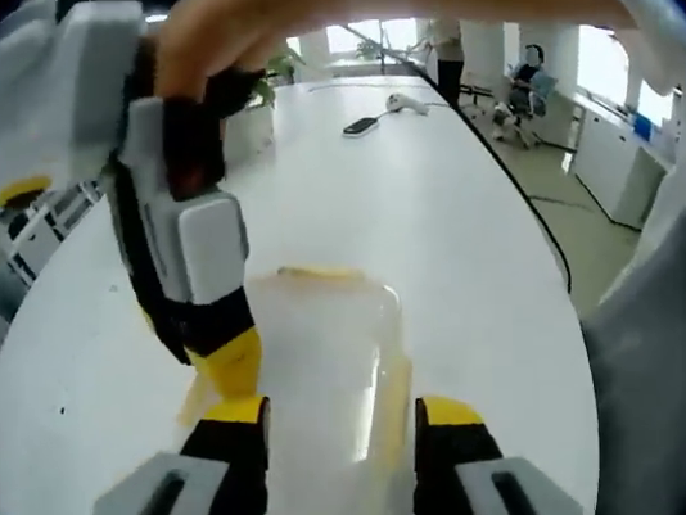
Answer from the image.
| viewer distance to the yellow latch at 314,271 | 280 mm |
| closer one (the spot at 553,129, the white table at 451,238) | the white table at 451,238 |
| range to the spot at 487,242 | 283 mm |
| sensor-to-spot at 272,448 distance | 159 mm |
